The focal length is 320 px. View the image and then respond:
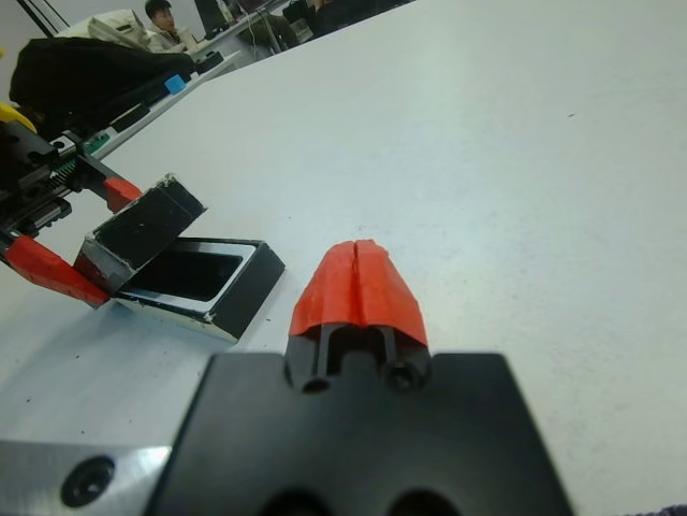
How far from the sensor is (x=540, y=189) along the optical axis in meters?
0.14

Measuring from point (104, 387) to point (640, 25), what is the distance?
395mm

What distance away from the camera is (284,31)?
247.3 cm

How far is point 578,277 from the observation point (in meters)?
0.11

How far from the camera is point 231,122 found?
43.9cm

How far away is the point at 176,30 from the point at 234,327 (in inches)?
114.03

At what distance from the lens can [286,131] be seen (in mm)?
328

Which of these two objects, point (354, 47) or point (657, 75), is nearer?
point (657, 75)

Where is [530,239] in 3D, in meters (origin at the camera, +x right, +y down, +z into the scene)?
(0.069, -0.015, 0.126)

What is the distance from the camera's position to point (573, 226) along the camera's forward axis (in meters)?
0.12

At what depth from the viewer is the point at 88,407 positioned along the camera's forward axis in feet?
0.54

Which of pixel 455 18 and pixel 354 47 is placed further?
pixel 354 47

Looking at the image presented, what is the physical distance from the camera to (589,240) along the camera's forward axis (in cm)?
11.5

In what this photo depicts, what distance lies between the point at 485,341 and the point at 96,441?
178mm

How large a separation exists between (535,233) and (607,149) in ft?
0.19

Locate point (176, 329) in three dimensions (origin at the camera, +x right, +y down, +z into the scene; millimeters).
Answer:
(-99, 29, 179)

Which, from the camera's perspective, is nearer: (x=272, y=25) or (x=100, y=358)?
(x=100, y=358)
